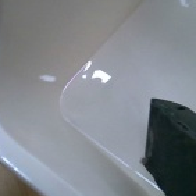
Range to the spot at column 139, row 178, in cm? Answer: 13.0 cm
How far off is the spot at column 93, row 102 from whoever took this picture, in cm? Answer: 14.8 cm
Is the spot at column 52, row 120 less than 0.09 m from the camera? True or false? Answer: false
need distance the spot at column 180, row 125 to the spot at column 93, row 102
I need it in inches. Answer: 2.6 in
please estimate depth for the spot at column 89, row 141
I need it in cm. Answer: 13.3 cm
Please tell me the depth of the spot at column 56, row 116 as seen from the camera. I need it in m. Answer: 0.132 m
